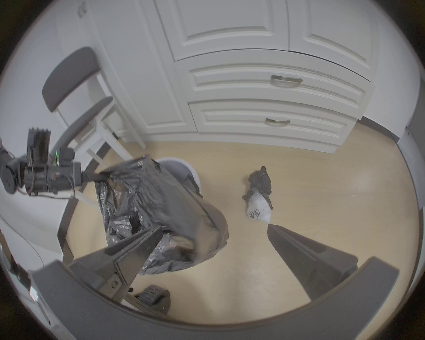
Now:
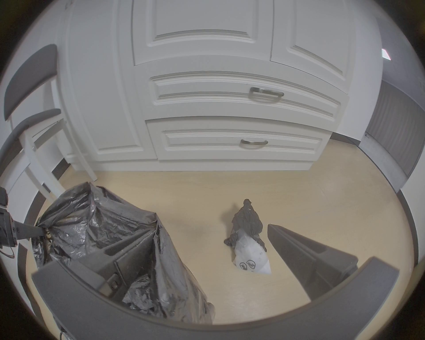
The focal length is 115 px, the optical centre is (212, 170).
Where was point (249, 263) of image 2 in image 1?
[255, 211]
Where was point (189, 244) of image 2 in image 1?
[217, 195]
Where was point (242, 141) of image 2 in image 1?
[267, 119]
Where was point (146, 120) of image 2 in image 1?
[188, 102]
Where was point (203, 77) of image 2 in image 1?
[231, 68]
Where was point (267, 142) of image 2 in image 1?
[289, 121]
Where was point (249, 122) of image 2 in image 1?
[273, 104]
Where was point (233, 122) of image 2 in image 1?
[259, 103]
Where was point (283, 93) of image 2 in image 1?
[302, 80]
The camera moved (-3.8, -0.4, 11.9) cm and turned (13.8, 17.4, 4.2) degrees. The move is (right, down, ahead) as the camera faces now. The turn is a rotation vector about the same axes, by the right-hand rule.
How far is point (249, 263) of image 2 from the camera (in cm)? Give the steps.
Same point in image 1: (255, 211)
Lens distortion: too large to triangulate
Depth: about 21.9 cm
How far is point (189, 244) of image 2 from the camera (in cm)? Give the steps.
Same point in image 1: (217, 195)
Lens distortion: too large to triangulate
Depth: about 31.1 cm
